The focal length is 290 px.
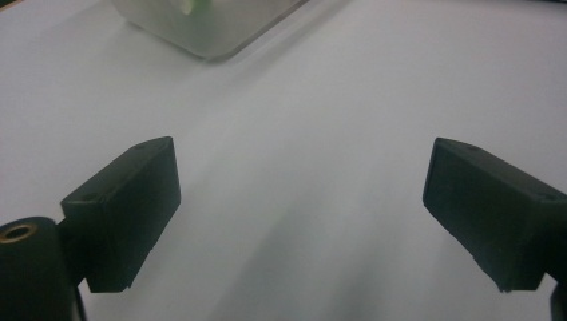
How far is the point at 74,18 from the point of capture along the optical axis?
275 millimetres

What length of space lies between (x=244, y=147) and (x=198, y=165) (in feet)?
0.089

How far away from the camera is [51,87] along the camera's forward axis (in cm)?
21.4

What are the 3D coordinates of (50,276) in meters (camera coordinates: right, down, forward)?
(-0.042, 0.021, 0.051)

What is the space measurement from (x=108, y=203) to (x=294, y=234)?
87mm

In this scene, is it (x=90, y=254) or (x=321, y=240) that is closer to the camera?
(x=90, y=254)

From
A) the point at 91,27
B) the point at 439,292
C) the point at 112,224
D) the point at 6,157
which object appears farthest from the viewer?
the point at 91,27

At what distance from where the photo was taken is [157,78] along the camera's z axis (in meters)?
0.211

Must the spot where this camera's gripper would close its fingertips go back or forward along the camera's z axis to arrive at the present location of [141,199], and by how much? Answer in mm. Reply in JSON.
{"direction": "back", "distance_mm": 33}

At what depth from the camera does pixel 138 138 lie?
0.178 m

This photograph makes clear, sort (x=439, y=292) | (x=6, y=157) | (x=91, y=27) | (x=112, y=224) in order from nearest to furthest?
(x=112, y=224) < (x=439, y=292) < (x=6, y=157) < (x=91, y=27)

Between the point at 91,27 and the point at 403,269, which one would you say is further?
the point at 91,27

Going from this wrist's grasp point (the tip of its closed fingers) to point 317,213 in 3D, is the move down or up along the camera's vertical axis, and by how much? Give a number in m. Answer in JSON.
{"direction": "down", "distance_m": 0.030}

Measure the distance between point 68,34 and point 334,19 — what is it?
0.773 feet

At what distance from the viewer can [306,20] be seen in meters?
0.241

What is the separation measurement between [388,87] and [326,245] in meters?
0.114

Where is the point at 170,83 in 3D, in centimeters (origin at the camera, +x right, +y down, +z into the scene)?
(-8.1, -5.5, 20.7)

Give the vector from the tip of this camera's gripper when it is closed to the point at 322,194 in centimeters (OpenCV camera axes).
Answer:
(1.5, 2.2, 3.8)

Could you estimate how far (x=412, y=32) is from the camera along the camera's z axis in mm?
222

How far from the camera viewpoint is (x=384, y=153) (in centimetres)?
15.8

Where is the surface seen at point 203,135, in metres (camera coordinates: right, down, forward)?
(-0.048, -0.015, 0.175)

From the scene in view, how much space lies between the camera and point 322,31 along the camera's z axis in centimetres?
23.1

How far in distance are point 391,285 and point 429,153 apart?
0.076m

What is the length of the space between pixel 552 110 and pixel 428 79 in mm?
70

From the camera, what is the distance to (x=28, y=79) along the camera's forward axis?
22.2 centimetres

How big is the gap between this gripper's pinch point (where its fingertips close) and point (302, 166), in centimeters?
5.0

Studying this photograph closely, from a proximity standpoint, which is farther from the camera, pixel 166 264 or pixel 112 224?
pixel 166 264
